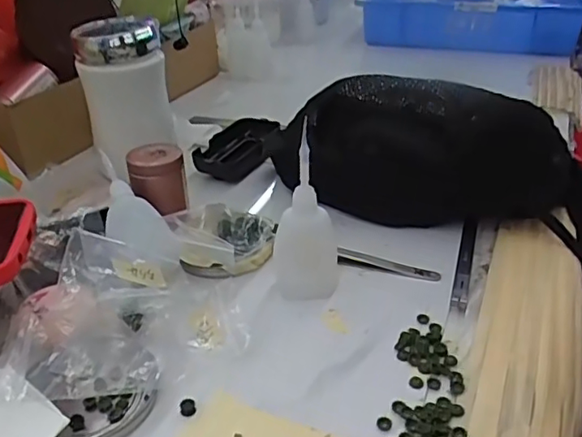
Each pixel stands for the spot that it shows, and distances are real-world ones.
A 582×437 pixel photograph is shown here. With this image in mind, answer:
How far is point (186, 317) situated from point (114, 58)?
0.820 feet

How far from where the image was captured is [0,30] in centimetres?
54.2

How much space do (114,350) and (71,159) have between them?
0.939ft

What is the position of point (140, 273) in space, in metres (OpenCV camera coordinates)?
(-0.098, 0.036, 0.375)

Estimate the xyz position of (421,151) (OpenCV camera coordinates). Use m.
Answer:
(0.105, -0.054, 0.457)

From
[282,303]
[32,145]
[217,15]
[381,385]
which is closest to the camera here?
[381,385]

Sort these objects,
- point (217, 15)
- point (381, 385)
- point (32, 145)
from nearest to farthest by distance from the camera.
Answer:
point (381, 385) → point (32, 145) → point (217, 15)

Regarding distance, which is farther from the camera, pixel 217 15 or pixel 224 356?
pixel 217 15

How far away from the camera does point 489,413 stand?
0.308 meters

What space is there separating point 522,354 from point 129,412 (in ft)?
0.760

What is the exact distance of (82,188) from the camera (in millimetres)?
545

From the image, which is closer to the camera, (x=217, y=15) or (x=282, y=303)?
(x=282, y=303)

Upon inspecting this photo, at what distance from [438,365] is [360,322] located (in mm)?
60

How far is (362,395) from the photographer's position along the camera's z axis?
329 mm

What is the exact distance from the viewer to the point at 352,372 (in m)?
0.346

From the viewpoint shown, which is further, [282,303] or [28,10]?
[28,10]

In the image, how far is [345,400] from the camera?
1.072 ft

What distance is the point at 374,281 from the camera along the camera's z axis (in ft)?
1.383

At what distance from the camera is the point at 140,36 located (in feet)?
1.653

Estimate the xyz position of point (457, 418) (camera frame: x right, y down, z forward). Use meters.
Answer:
(0.090, 0.109, 0.308)

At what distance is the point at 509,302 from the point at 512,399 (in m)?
0.088

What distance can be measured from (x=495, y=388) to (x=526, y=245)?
0.512ft

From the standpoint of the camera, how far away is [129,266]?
1.220 feet
